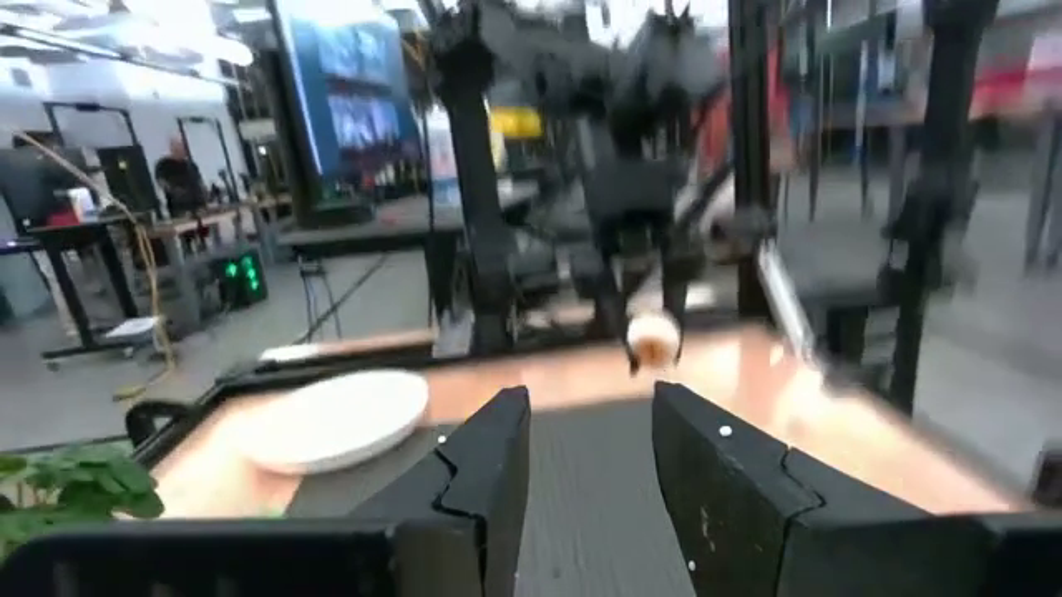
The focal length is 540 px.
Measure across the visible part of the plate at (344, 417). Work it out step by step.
True span ≈ 18.8 cm
Edges: (242, 450), (427, 397)
Apparent span = sqrt((427 - 242)^2 + (450 - 397)^2) = 192 px
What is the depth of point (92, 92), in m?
4.31
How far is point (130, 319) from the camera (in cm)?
415.9
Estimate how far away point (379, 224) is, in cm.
117.9
